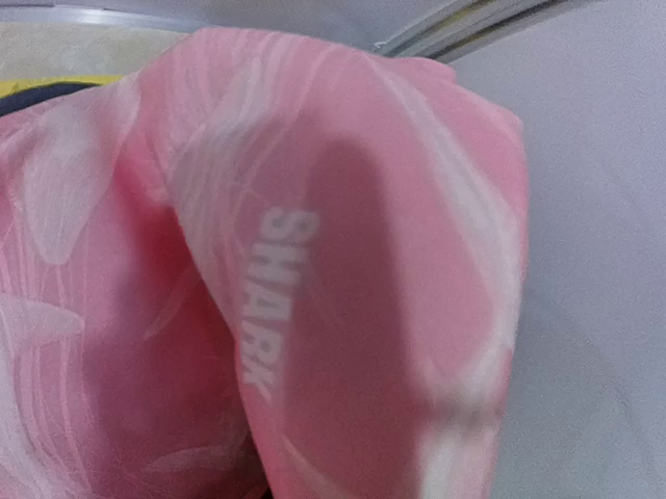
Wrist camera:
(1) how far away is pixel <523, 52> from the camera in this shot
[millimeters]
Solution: 197 mm.
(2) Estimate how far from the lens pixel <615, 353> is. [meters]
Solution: 0.146 m.
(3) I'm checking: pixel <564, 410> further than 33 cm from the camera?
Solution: No.
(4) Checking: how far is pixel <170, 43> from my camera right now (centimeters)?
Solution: 21.2 cm.
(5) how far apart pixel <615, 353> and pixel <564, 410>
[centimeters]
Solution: 4.8 cm.
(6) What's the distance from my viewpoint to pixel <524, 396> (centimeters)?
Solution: 19.4 cm.
